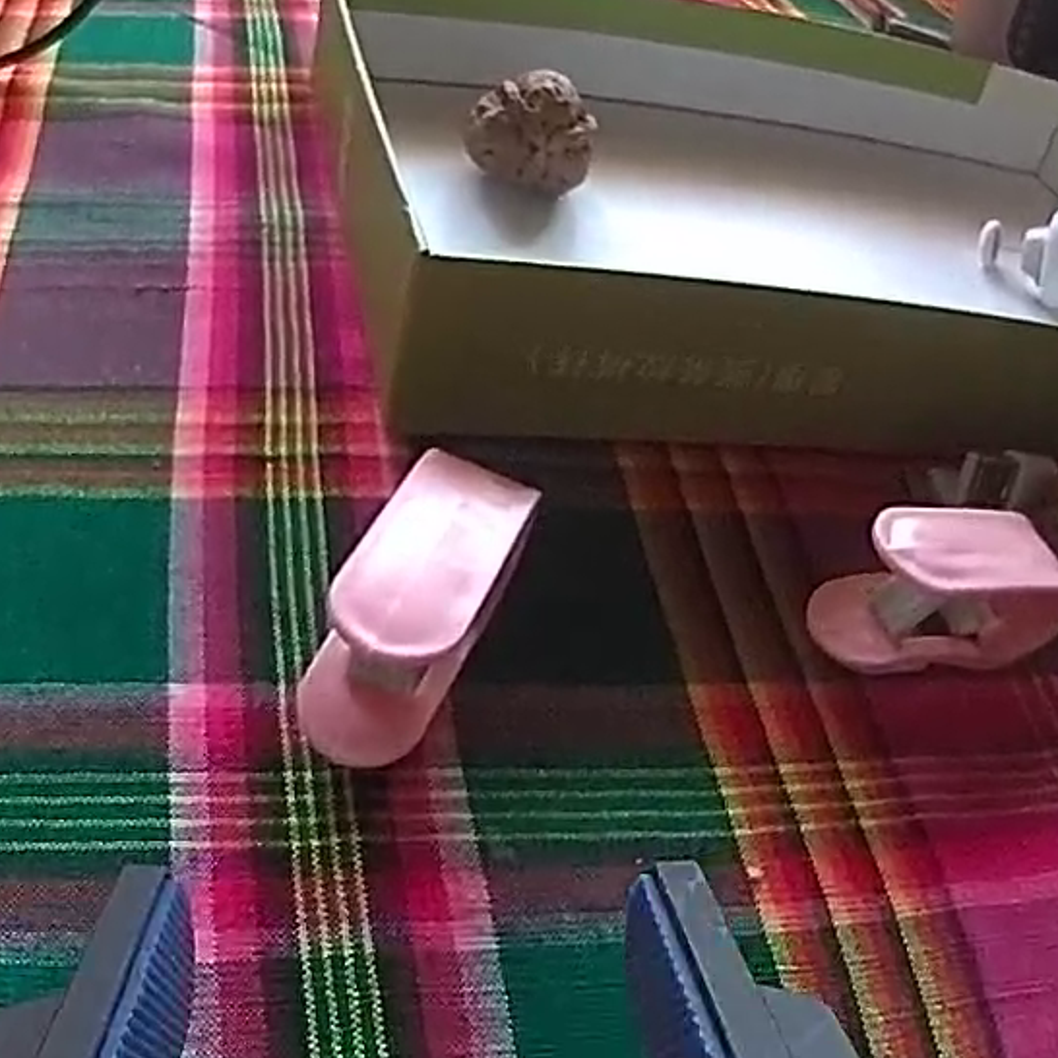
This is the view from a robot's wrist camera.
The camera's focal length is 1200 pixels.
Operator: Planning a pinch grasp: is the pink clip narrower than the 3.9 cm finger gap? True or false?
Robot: True
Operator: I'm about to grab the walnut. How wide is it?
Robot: 2.8 cm
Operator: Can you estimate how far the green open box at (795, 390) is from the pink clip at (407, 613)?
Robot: 9.6 cm
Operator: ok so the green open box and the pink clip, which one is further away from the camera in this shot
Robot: The green open box
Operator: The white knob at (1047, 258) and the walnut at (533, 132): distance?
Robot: 13.6 cm
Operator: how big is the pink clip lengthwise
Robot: 4.6 cm
